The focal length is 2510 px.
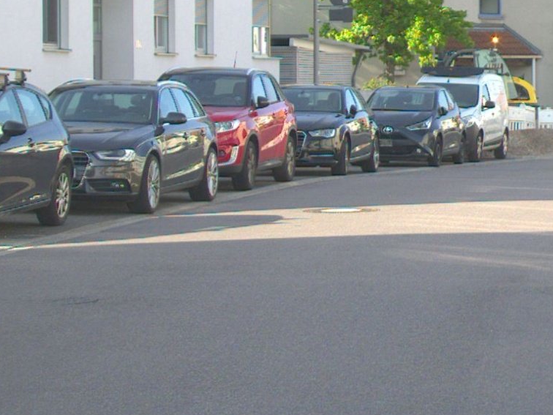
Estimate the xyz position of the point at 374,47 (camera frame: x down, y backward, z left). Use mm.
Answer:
(-3964, -62297, -2452)

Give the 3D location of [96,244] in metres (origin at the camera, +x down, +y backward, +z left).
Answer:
(0.32, -22.04, 1.57)

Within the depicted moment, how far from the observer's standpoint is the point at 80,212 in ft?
82.2

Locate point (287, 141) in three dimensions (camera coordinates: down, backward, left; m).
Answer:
(-0.88, -33.89, -0.15)

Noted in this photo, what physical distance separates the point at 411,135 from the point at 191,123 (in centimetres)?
1607

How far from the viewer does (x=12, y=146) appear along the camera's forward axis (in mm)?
22848

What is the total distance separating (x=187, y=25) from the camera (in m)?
48.4

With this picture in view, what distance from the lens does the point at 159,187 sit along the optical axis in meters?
27.3

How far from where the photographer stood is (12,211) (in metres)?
22.9

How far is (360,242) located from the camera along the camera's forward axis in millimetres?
21720

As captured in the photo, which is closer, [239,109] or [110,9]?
[239,109]

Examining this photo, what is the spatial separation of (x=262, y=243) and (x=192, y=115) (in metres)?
6.74

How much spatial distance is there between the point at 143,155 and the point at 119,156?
261mm

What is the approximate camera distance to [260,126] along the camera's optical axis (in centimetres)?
3265

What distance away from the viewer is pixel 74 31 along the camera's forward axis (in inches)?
1691

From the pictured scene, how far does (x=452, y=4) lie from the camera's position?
72.4 m

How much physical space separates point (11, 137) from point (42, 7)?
18521 millimetres

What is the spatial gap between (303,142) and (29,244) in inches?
510

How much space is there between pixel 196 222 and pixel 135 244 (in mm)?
3512
